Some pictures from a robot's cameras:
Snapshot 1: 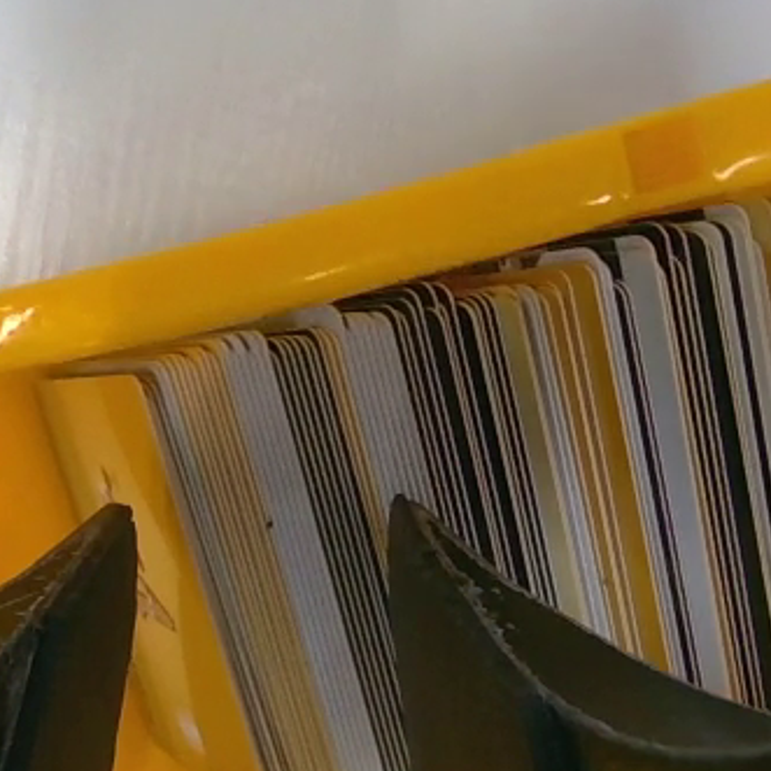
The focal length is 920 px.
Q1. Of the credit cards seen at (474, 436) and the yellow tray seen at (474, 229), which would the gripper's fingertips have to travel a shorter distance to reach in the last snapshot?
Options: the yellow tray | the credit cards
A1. the credit cards

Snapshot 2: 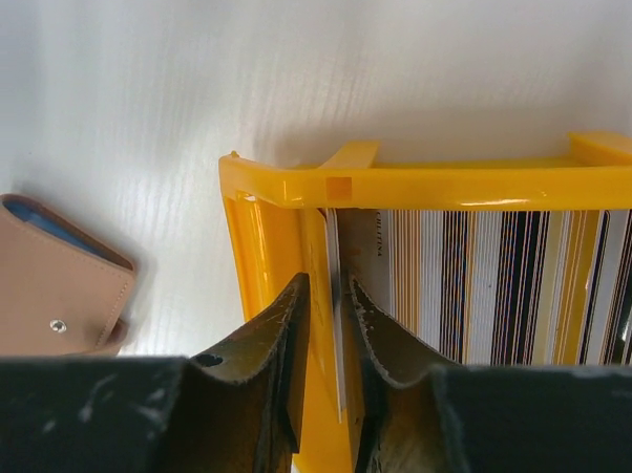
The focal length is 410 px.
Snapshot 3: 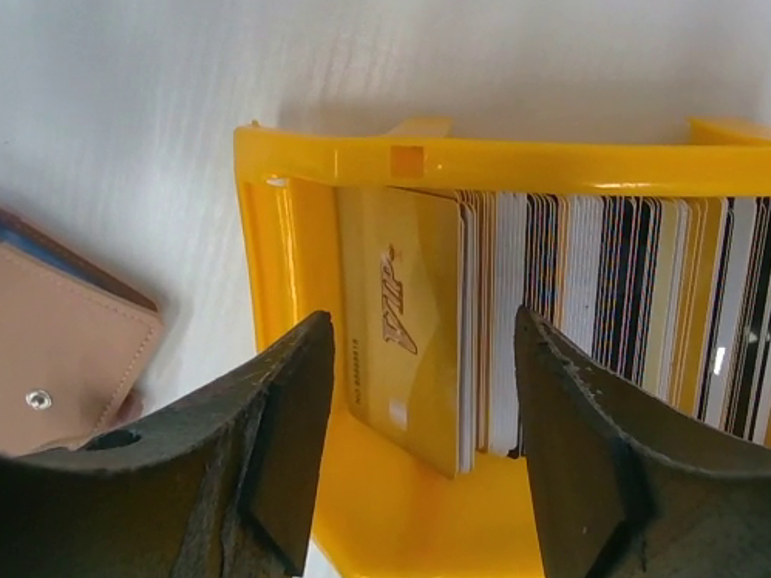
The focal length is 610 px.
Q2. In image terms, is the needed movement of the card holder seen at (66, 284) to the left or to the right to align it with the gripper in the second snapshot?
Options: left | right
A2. right

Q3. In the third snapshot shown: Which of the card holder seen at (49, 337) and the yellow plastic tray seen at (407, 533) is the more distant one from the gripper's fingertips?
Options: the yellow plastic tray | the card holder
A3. the card holder

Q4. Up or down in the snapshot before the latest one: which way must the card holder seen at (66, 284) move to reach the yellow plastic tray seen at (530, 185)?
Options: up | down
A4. up

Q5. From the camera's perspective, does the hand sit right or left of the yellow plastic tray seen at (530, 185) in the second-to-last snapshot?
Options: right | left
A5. left

